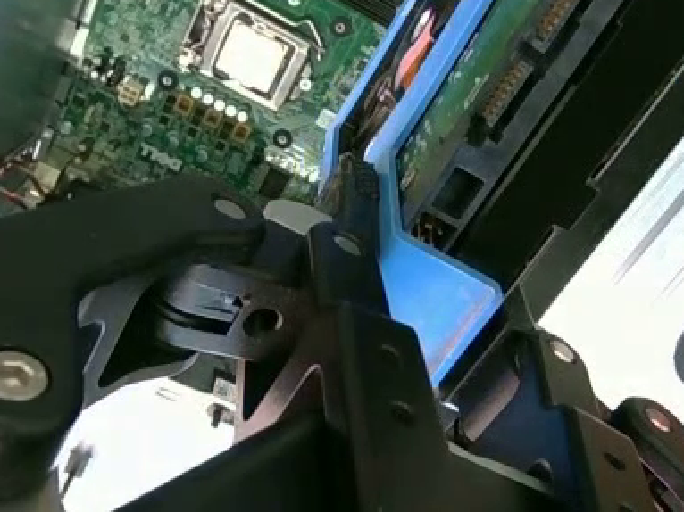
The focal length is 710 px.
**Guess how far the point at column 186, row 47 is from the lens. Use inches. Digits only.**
16.0

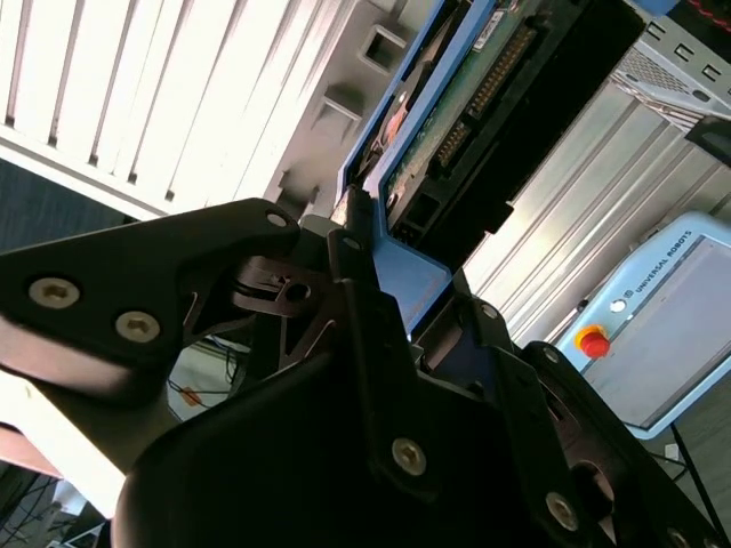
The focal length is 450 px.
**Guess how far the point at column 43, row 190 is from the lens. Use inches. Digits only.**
52.7

